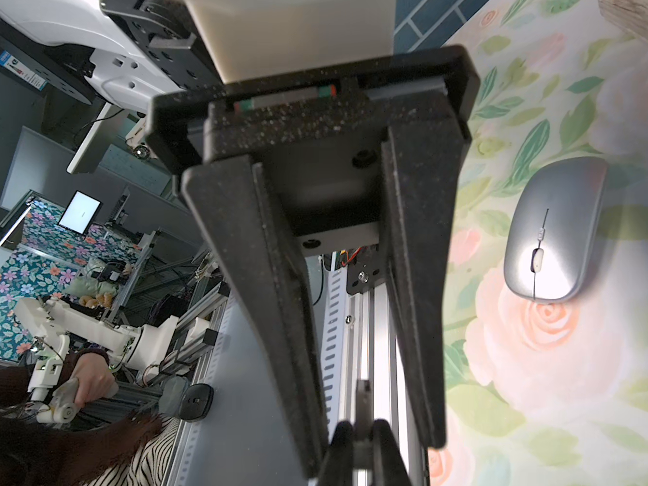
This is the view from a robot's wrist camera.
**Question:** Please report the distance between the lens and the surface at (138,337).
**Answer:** 104.7 centimeters

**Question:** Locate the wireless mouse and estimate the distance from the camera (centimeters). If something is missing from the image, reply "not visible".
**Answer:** (554,227), 22.2 centimeters

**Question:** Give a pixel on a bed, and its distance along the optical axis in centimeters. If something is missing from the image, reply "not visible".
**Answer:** not visible

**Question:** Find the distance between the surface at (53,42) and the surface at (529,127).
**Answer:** 41.8 centimeters

